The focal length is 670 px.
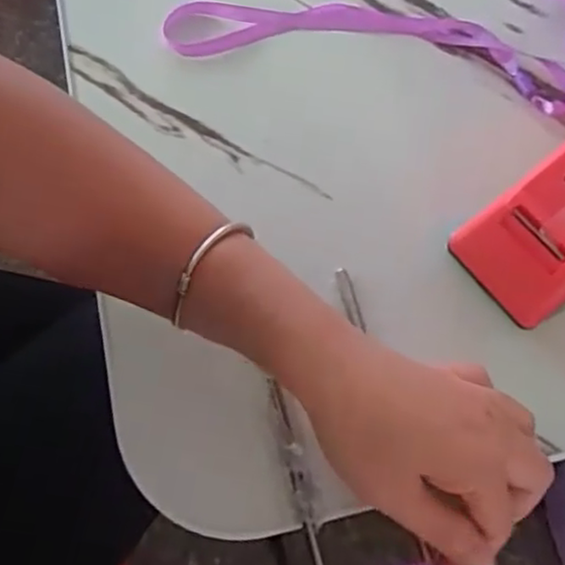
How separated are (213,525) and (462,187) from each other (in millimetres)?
246

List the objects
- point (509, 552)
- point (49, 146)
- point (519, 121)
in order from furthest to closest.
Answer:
1. point (509, 552)
2. point (519, 121)
3. point (49, 146)

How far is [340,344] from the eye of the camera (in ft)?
0.938

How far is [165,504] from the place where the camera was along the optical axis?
1.078 ft

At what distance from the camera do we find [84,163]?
0.922 ft

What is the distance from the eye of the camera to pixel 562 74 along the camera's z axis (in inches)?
16.09

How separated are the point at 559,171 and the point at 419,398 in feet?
0.453

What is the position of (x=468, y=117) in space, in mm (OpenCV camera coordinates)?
(117, -105, 421)

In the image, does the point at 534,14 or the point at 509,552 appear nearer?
the point at 534,14

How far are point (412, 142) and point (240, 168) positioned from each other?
0.116 metres

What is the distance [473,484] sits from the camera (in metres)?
0.290

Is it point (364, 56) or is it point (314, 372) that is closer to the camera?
point (314, 372)

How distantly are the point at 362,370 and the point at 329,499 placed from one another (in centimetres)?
8.3

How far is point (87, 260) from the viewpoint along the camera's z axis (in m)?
0.292

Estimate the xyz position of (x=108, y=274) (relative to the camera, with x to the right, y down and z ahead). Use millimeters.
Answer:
(-77, -5, 295)

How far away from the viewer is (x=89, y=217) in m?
0.282

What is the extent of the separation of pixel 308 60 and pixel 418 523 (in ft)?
0.899

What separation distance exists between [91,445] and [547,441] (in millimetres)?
301

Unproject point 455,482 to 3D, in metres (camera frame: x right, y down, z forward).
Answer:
(0.070, 0.079, 0.290)

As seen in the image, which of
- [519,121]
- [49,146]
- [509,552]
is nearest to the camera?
[49,146]

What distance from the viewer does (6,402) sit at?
48.3 cm

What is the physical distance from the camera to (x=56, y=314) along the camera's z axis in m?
0.512

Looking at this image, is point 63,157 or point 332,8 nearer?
point 63,157
